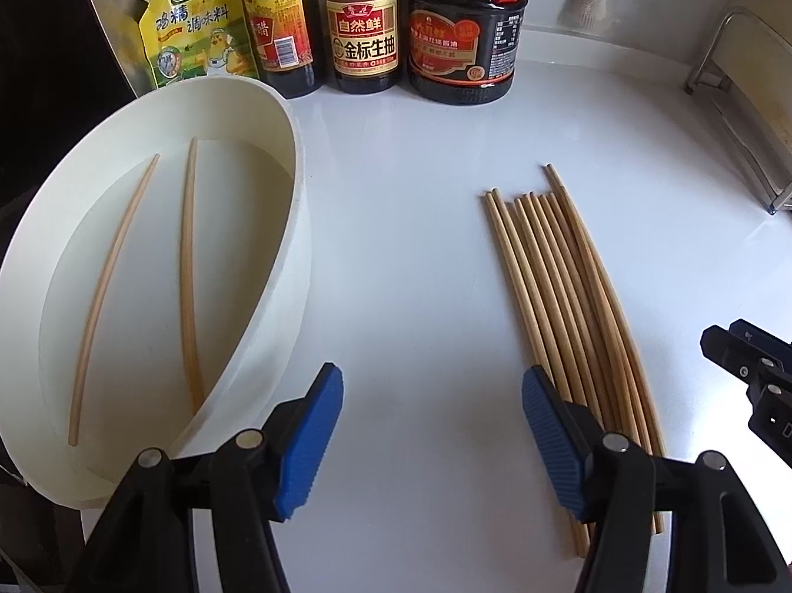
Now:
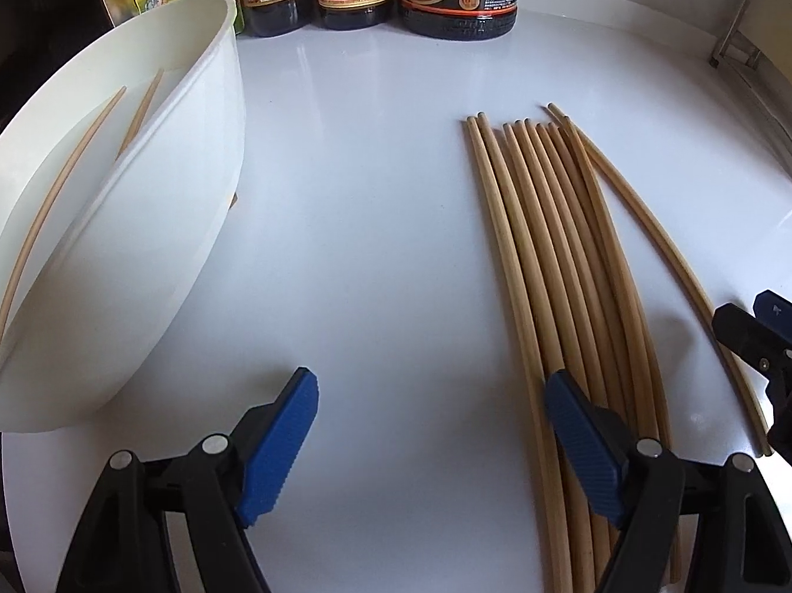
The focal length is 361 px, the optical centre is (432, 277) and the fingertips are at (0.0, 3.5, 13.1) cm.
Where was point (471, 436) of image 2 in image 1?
[485, 433]
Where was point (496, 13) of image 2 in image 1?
[498, 80]
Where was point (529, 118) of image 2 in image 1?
[533, 190]
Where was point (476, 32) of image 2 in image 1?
[481, 98]
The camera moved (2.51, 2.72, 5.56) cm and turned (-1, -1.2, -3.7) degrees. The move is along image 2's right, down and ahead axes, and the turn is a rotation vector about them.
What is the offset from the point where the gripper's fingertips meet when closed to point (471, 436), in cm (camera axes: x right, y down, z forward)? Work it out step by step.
Match in image 1: (485, 433)
Lens distortion: too large to triangulate
Depth ≈ 11.7 cm
Right of the camera ≈ 1.3 cm
Down from the camera ≈ 5.6 cm
Offset = (right, down, depth) - fingertips = (1.3, 5.6, 11.7) - (0.0, 3.5, 13.1) = (1.3, 2.1, -1.4) cm
Between the fingers? maybe
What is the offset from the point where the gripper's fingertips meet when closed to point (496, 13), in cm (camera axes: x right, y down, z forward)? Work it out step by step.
Match in image 1: (498, 80)
Lens distortion: too large to triangulate
Depth ≈ 21.8 cm
Right of the camera ≈ 4.9 cm
Down from the camera ≈ -20.2 cm
Offset = (right, down, depth) - fingertips = (4.9, -20.2, 21.8) - (0.0, 3.5, 13.1) = (4.9, -23.7, 8.7) cm
Between the fingers? no
